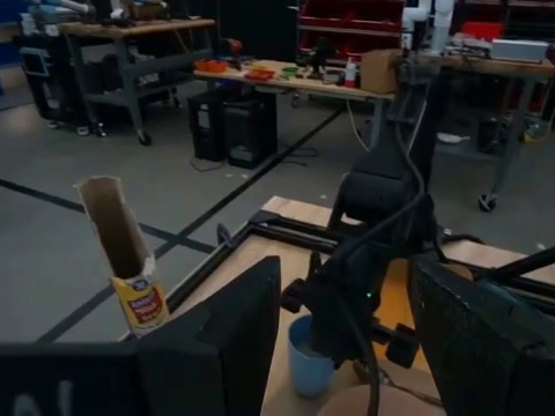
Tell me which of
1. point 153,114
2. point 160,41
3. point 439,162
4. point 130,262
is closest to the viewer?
point 130,262

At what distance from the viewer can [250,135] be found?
3.412 metres

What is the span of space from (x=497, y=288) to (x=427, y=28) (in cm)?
235.7

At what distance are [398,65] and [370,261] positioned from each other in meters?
2.701

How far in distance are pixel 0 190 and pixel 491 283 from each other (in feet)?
11.653

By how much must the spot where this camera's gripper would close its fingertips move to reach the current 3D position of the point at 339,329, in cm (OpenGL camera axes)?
(4.5, -11.1, -28.7)

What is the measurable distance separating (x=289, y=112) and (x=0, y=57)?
3.734m

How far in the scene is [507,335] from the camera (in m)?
0.059

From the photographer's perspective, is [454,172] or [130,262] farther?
[454,172]

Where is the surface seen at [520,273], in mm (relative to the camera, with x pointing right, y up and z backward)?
(461, -124, -662)

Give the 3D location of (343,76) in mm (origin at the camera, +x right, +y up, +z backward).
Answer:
(555, 1091, -3078)

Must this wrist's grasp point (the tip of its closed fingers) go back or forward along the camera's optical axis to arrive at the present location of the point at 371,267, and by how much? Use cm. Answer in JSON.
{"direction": "forward", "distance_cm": 26.8}

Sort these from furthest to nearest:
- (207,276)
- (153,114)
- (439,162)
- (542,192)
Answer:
(153,114) → (439,162) → (542,192) → (207,276)

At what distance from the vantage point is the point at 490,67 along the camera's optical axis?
82.55 inches

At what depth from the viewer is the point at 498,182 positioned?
8.729 feet

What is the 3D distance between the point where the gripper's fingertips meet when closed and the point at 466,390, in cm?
4.4

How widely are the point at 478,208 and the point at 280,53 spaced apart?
10.815ft

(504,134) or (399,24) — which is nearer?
(504,134)

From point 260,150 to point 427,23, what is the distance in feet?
5.821

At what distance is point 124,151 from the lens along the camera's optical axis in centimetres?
382.3

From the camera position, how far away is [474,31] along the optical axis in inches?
107.21

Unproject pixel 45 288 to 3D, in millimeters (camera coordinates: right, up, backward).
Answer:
(-1233, -431, -2119)

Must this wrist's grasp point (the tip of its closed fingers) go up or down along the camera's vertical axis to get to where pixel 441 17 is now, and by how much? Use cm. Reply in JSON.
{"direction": "up", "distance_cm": 129.9}

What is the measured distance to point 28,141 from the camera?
13.225 ft

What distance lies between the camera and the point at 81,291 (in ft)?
6.831

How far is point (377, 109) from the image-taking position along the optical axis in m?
3.189

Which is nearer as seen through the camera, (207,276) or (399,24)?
(207,276)
